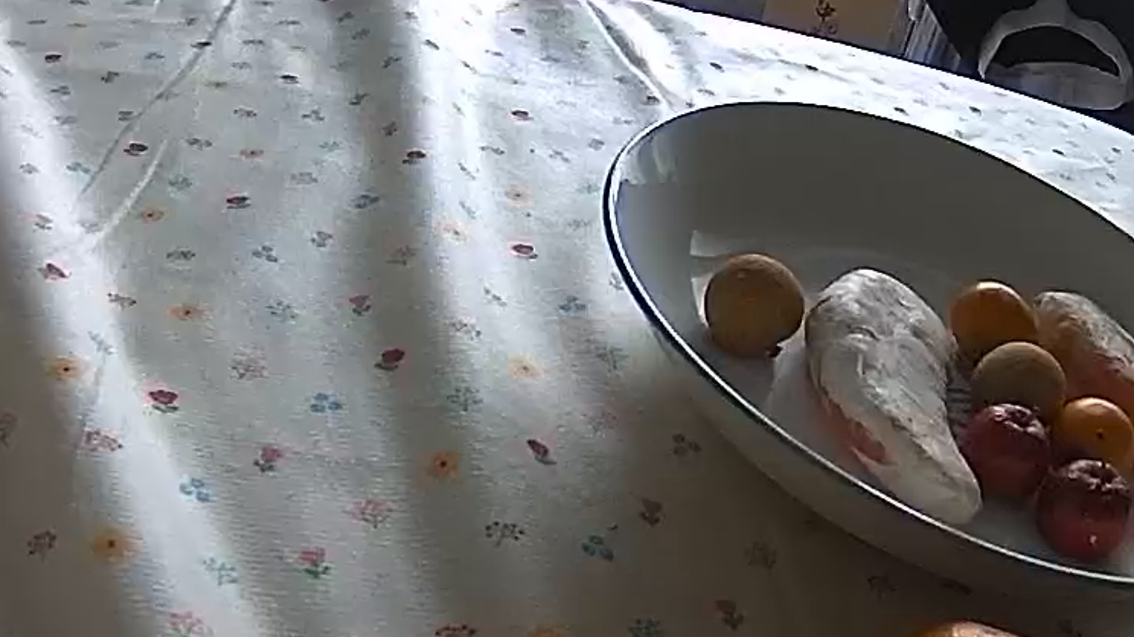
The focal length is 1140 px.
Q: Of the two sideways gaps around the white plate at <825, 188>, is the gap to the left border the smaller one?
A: no
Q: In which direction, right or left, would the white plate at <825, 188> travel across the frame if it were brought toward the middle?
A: left
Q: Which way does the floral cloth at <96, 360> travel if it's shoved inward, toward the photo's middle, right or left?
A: right
